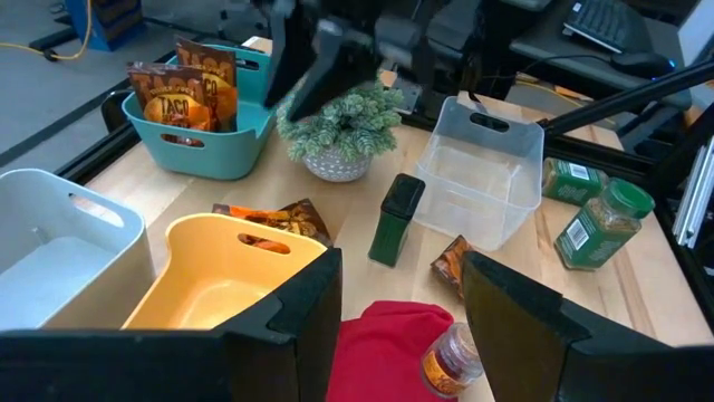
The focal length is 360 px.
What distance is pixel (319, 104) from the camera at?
29 centimetres
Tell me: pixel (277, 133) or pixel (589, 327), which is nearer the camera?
Pixel (589, 327)
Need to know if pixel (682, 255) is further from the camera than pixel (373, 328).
Yes
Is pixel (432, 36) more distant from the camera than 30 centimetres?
Yes
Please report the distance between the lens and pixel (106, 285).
26 centimetres
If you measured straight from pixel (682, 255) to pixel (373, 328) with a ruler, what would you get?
44 centimetres
